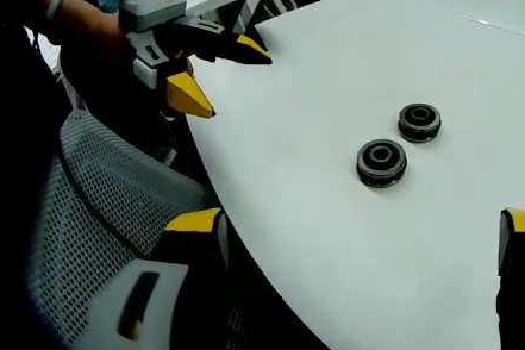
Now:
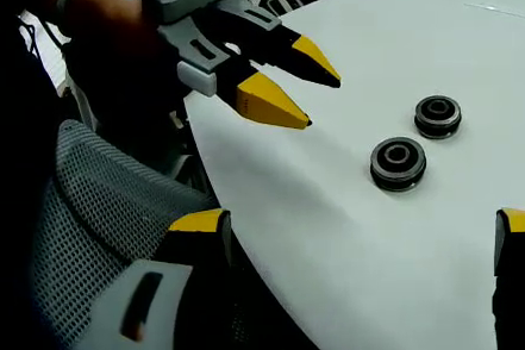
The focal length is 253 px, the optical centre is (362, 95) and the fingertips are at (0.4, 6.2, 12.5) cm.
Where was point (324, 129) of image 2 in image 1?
[311, 128]
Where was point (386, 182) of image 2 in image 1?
[369, 179]
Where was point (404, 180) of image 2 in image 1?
[385, 177]
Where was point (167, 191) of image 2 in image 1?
[168, 180]
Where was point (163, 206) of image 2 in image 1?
[165, 195]
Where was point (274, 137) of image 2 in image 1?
[263, 134]
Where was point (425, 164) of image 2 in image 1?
[406, 164]
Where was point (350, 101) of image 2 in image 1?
[337, 104]
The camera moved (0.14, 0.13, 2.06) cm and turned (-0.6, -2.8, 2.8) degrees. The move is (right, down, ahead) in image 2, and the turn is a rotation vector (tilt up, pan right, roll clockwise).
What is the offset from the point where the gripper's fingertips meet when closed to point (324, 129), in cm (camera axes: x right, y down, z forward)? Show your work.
Same point in image 1: (311, 128)
Lens distortion: small
Corrected for the turn = (311, 128) rotated by (0.6, 2.8, -2.8) degrees = (325, 127)
Disparity in y = 127 - 129 = -2 px, too small to triangulate
Depth by eye ~ 25.7 cm
Right of the camera = (x - centre x) * depth / focal length = (324 - 362) * 25.7 / 253 = -3.9 cm
Down from the camera = (y - centre y) * depth / focal length = (129 - 95) * 25.7 / 253 = 3.5 cm
Offset = (right, down, depth) - fingertips = (-3.9, 3.5, 25.7) - (0.4, 6.2, 12.5) = (-4.3, -2.7, 13.2) cm
Between the fingers? no
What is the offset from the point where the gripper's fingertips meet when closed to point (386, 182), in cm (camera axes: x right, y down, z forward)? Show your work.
Same point in image 1: (369, 179)
Lens distortion: small
Corrected for the turn = (369, 179) rotated by (0.6, 2.8, -2.8) degrees = (385, 176)
Disparity in y = 176 - 182 = -6 px, too small to triangulate
Depth by eye ~ 17.9 cm
Right of the camera ~ 1.7 cm
Down from the camera ~ 6.5 cm
Offset = (right, down, depth) - fingertips = (1.7, 6.5, 17.9) - (0.4, 6.2, 12.5) = (1.3, 0.3, 5.4) cm
Between the fingers? no
